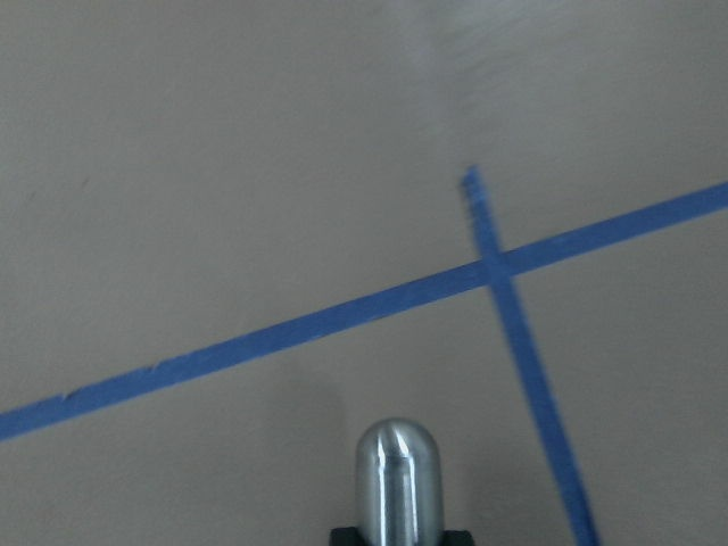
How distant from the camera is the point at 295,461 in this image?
0.629 ft

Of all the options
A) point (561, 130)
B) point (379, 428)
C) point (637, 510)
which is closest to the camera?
point (379, 428)

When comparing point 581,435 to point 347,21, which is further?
point 347,21

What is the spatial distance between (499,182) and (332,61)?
83 millimetres

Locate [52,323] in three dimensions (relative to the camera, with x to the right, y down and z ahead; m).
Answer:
(-0.118, 0.018, 0.200)

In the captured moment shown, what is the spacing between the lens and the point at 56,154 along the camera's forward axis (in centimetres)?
21.0

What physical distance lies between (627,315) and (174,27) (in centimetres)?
21.3

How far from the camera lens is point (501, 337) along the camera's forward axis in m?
0.198

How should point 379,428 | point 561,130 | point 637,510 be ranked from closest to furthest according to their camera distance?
point 379,428 → point 637,510 → point 561,130

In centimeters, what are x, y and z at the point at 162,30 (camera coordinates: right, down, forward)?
(-8.3, -10.1, 21.8)

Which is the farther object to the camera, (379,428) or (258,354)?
(258,354)

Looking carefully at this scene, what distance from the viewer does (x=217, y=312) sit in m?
0.200

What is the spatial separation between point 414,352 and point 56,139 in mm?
165

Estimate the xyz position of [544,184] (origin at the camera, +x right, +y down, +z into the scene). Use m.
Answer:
(0.070, -0.036, 0.207)

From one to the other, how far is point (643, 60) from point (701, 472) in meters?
0.161

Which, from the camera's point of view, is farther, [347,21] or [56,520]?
[347,21]

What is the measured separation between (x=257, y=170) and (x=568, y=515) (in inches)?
6.79

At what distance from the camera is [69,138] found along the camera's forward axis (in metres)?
0.211

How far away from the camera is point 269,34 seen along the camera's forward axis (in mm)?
217

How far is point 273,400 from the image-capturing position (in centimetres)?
19.5

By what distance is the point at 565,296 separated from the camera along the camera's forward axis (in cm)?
20.0

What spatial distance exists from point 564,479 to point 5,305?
0.717 feet

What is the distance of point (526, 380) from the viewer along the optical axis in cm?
19.5
